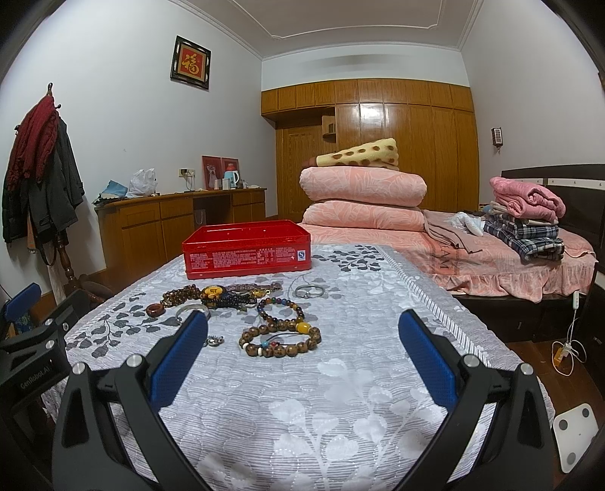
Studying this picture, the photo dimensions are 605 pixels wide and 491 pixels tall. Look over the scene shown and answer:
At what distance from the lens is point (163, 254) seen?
1.61 meters

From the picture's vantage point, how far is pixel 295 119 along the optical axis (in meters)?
3.81

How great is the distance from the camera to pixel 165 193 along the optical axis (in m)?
2.02

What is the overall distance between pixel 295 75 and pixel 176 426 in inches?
170.51

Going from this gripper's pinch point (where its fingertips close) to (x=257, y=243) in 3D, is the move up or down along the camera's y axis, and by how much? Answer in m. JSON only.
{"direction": "up", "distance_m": 0.046}

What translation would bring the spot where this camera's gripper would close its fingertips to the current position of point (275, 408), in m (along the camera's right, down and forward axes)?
(-0.022, 0.083, 0.014)

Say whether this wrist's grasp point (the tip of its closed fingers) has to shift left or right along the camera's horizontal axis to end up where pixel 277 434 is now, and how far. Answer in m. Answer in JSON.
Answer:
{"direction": "left", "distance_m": 0.019}

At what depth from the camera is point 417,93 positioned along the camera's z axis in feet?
8.69

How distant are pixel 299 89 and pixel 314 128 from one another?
793 mm

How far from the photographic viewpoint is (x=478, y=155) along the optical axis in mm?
2600

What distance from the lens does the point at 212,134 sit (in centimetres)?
255.8

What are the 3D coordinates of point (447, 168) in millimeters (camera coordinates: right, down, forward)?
(2138, -1182, 2833)

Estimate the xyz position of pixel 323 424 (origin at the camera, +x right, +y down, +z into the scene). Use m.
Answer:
(0.014, 0.123, 0.127)

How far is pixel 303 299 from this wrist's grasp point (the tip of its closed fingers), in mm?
205

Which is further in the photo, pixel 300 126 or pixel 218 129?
pixel 300 126

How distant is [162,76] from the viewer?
158.2 cm

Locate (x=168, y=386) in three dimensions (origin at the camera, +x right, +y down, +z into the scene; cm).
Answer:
(-4.9, 5.0, 6.2)

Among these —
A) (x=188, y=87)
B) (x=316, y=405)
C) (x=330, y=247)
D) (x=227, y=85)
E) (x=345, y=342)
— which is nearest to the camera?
(x=316, y=405)

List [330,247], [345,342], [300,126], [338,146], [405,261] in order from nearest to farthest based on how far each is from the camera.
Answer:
[345,342], [405,261], [330,247], [338,146], [300,126]

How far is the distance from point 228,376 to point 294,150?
14.018 ft

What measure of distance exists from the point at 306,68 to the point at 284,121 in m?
1.13

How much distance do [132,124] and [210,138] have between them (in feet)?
3.85

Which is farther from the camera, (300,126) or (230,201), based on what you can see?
(300,126)

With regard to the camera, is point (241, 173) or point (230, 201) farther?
point (241, 173)

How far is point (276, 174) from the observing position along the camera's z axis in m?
4.23

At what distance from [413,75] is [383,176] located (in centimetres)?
313.4

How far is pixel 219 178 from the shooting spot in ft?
9.21
